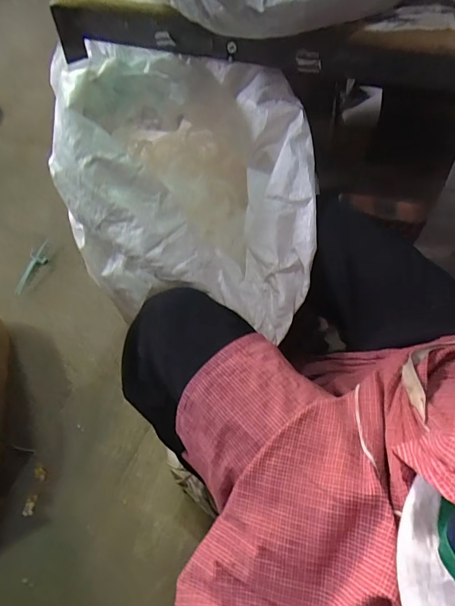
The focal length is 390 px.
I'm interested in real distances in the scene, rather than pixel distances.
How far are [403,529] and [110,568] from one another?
1.947ft

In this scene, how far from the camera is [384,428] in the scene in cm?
34.5

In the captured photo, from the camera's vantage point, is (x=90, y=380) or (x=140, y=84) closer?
(x=140, y=84)

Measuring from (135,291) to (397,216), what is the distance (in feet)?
2.96

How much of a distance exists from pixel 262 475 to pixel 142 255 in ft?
0.89

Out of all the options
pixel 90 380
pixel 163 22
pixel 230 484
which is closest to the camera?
pixel 230 484

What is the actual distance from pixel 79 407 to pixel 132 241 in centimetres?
50.0

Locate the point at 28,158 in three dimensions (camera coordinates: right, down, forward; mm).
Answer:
(-711, -516, 1407)

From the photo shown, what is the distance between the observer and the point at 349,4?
455mm

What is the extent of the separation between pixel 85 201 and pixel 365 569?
0.44m

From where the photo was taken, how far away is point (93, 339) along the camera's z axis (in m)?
1.02

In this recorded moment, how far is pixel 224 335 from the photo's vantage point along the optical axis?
1.358 ft

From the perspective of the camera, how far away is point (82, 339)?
102.4 cm

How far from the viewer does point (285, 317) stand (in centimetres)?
49.9

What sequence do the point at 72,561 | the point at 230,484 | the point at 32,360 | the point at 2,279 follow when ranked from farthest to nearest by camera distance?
the point at 2,279
the point at 32,360
the point at 72,561
the point at 230,484

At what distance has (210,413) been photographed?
14.30 inches

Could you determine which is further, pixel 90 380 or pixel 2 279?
pixel 2 279

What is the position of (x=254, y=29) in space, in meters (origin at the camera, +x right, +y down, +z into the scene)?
(0.032, -0.325, 0.467)

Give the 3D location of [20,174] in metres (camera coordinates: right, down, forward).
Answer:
(-0.721, -0.449, 1.379)

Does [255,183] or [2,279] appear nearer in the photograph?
[255,183]

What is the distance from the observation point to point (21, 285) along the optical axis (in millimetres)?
1109

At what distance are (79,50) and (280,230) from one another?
399 millimetres

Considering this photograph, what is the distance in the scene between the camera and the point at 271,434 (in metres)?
0.34
